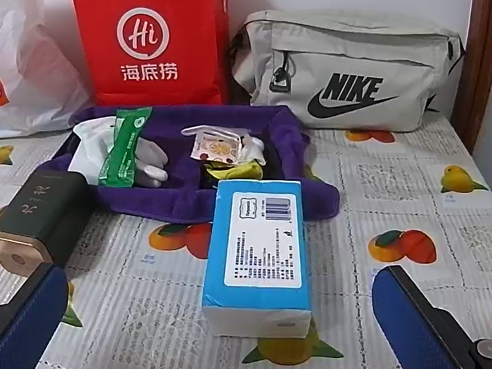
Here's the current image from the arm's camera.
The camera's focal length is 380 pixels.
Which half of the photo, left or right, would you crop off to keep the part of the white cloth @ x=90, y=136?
right

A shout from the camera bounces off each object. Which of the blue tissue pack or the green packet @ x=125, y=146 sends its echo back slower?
the green packet

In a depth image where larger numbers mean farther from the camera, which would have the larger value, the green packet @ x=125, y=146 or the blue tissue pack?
the green packet

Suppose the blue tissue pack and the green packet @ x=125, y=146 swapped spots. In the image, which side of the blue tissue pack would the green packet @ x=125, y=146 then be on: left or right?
right

